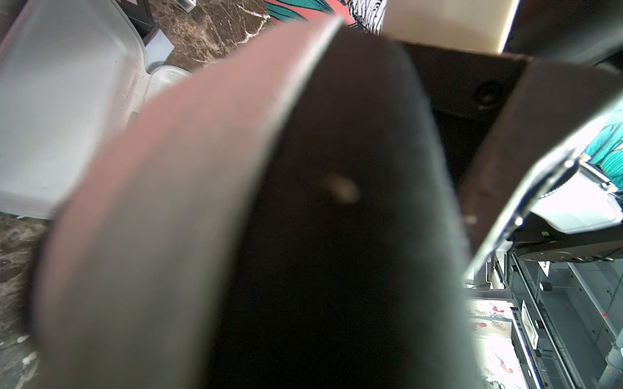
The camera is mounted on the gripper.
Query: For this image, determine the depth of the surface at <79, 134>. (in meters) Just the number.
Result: 0.179
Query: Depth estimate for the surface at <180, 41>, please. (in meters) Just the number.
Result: 0.282
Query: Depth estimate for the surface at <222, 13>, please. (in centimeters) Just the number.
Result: 36.2
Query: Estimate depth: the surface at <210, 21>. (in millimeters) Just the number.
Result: 335
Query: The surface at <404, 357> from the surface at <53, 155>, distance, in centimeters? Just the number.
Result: 25.0
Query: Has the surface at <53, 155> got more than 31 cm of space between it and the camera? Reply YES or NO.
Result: NO
